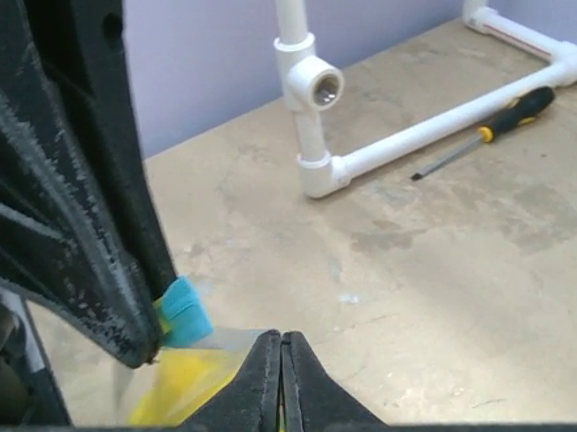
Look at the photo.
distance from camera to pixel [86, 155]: 14.3 cm
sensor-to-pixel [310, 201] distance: 59.8 cm
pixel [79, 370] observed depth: 48.2 cm
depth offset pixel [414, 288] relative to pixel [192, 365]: 35.4 cm
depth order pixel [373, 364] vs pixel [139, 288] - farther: pixel [373, 364]
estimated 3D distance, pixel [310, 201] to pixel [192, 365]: 46.0 cm
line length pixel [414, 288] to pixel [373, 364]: 8.5 cm
